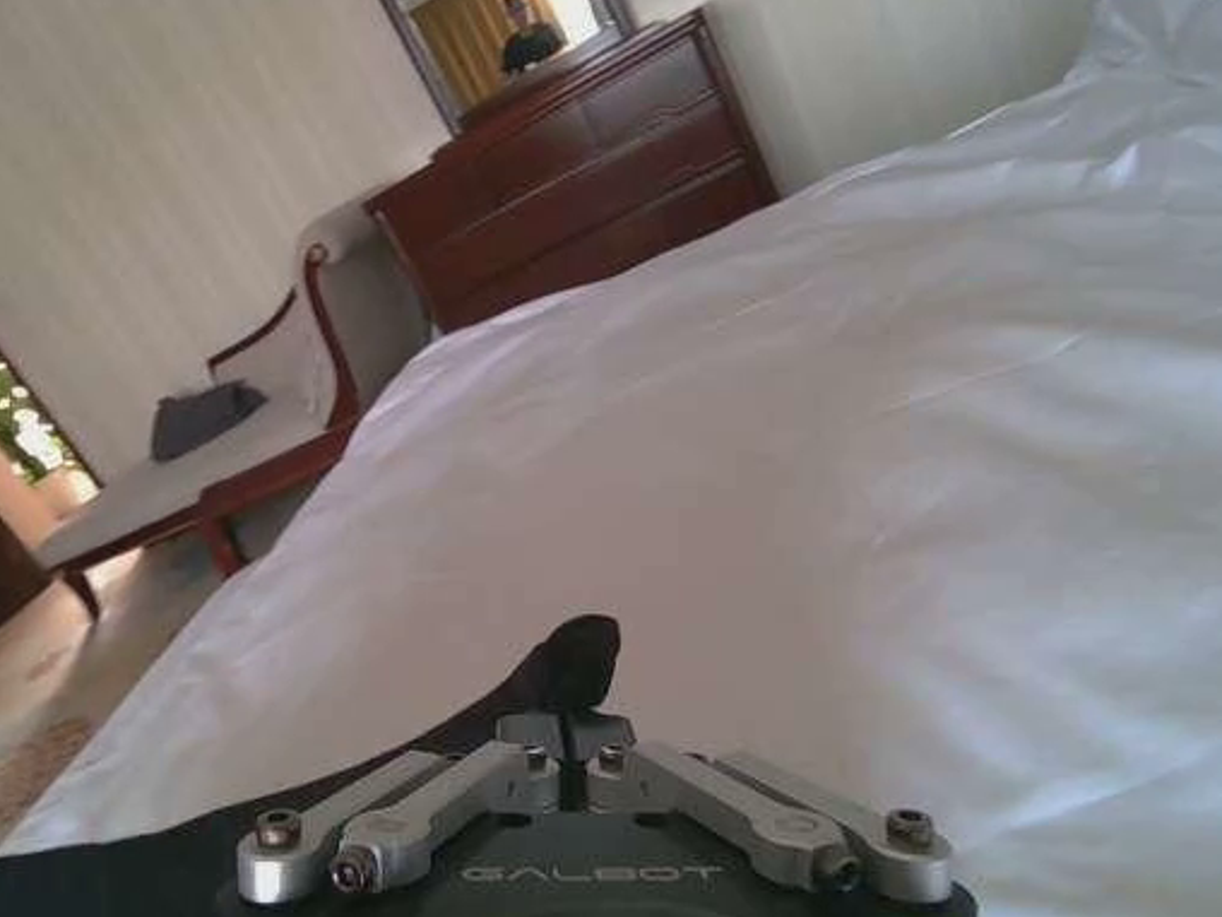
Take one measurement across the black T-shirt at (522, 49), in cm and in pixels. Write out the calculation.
Actual span ≈ 19.0 cm
Endpoints: (503, 59), (557, 32)
Apparent span = √((557 − 503)² + (59 − 32)²) = 60 px
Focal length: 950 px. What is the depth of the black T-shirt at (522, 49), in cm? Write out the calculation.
Distance from the camera = focal length × actual span ÷ apparent span = 950 × 19.0 ÷ 60 = 300.8 cm
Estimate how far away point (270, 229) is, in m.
3.557
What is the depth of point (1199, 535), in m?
0.408
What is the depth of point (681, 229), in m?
2.772
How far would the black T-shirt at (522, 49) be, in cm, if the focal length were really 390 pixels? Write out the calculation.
Distance from the camera = focal length × actual span ÷ apparent span = 390 × 19.0 ÷ 60 = 123.5 cm
